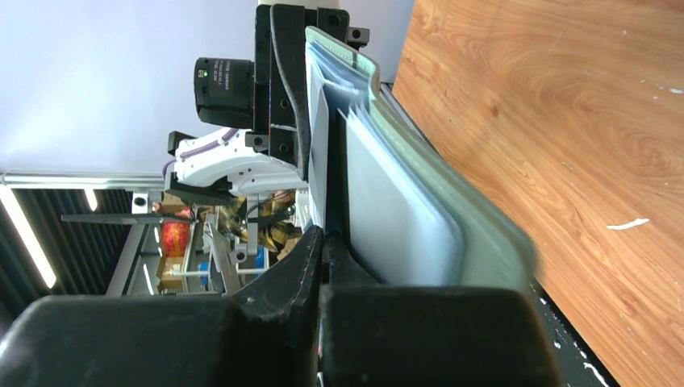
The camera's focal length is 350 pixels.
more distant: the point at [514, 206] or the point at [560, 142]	The point at [514, 206].
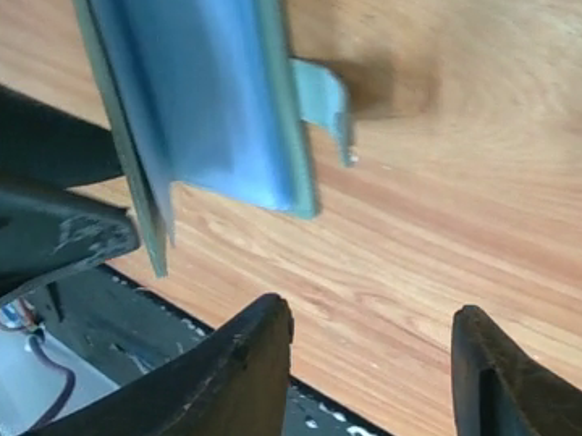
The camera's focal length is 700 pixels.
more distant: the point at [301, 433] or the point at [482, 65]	The point at [301, 433].
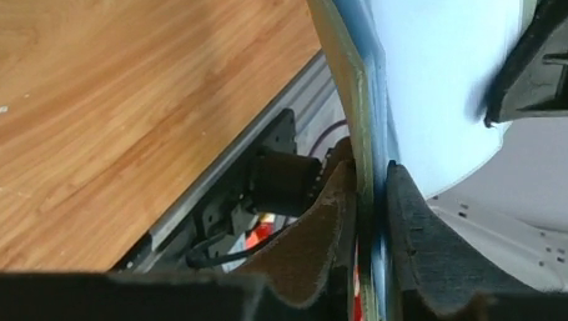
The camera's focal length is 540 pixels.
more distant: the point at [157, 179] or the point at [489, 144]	The point at [157, 179].
